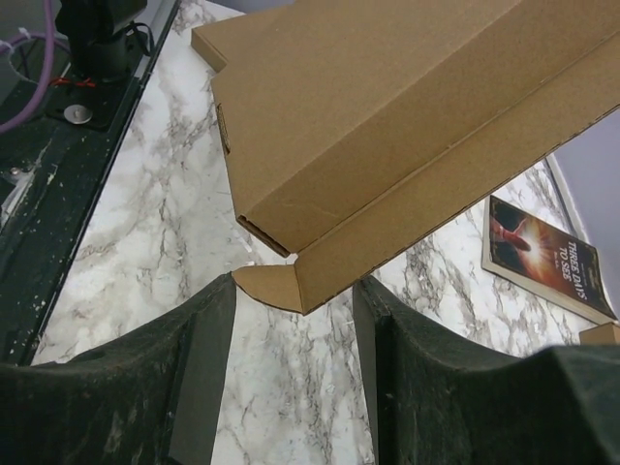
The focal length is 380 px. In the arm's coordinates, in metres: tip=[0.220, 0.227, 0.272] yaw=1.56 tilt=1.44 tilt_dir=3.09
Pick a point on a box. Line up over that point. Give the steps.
Box: at (373, 118)
Spot straight below the gripper: (294, 281)
Gap right in the image ≈ 0.008 m
Gap up in the image ≈ 0.031 m
Image right, in the arm's axes = (cos(yaw), sin(yaw)) = (cos(1.56), sin(1.56)) = (0.011, 1.000)
Image up, in the arm's axes = (-sin(yaw), cos(yaw)) = (-1.000, 0.011)
Move = gap right · image right + gap up · image up = 0.008 · (0.011, 1.000) + 0.031 · (-1.000, 0.011) = (-0.031, 0.008) m
New position = tip + move = (0.220, 0.227) + (-0.031, 0.008) = (0.189, 0.235) m
Distance to move = √((-0.031)² + 0.008²) = 0.032 m
Already lined up (within 0.02 m)? 0.032 ≥ 0.02, so no
